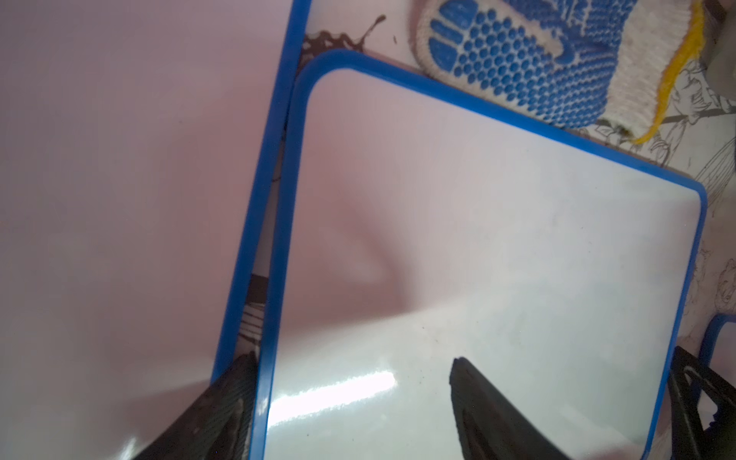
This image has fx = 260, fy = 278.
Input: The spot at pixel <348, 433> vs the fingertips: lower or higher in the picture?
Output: lower
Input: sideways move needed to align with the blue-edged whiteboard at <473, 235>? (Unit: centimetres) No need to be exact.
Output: 5 centimetres right
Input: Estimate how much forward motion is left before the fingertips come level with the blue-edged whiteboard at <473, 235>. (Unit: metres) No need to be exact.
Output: 0.04 metres
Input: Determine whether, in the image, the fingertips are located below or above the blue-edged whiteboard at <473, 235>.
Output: below
